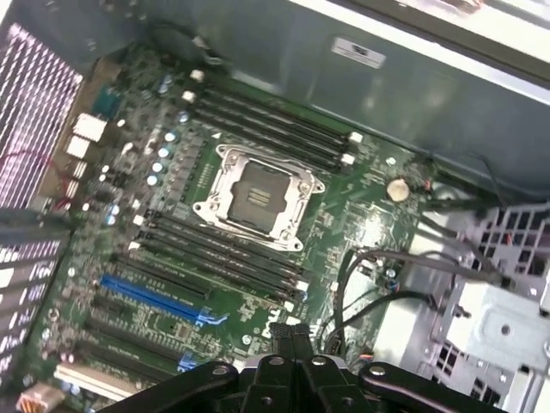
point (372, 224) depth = 12.0 in
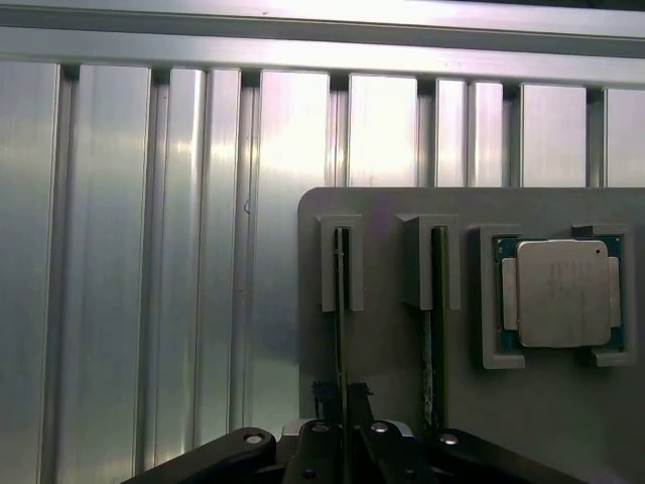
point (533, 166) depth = 7.1 in
